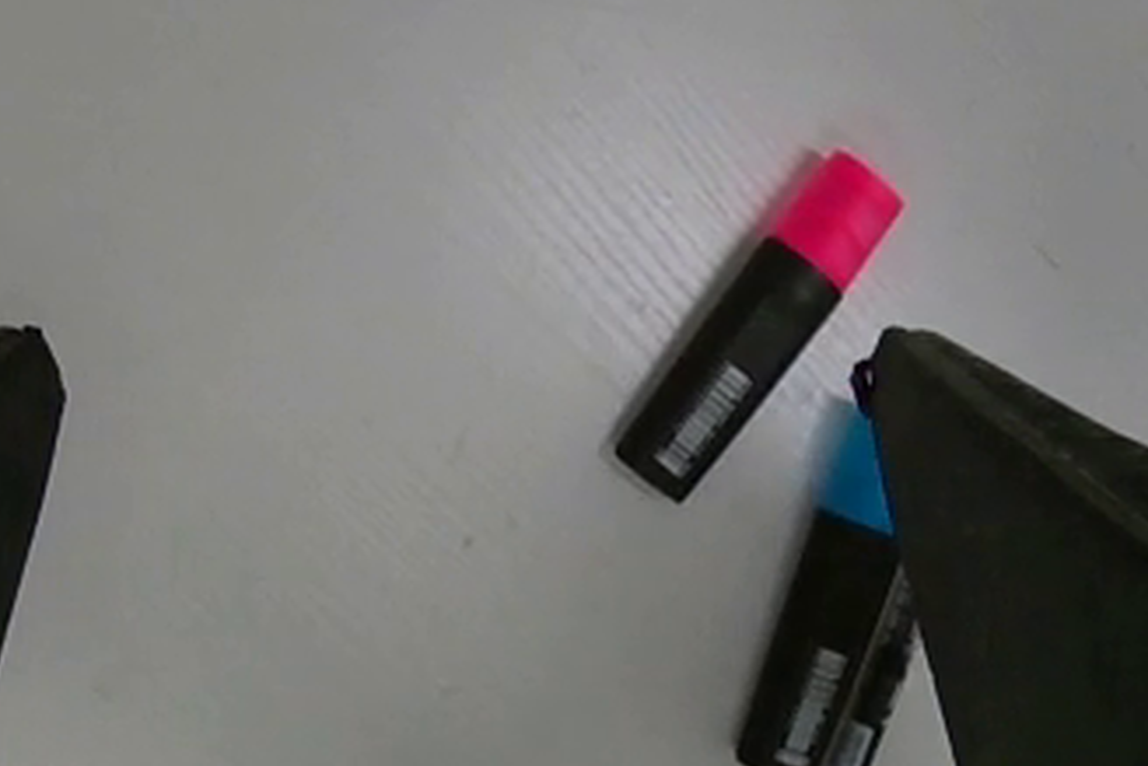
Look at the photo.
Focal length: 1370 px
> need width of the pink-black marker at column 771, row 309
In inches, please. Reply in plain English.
The span of the pink-black marker at column 771, row 309 from edge to edge is 1.0 inches.
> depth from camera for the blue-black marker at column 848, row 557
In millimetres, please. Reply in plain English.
Relative to the camera, the blue-black marker at column 848, row 557 sits at a depth of 370 millimetres.
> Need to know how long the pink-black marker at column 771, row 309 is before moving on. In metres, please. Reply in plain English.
The maximum extent of the pink-black marker at column 771, row 309 is roughly 0.104 metres.
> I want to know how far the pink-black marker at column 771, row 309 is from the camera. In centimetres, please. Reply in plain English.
In this image, the depth of the pink-black marker at column 771, row 309 is roughly 36.5 centimetres.
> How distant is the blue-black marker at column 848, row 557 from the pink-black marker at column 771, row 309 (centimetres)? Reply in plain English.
The distance from the pink-black marker at column 771, row 309 to the blue-black marker at column 848, row 557 is 7.1 centimetres.
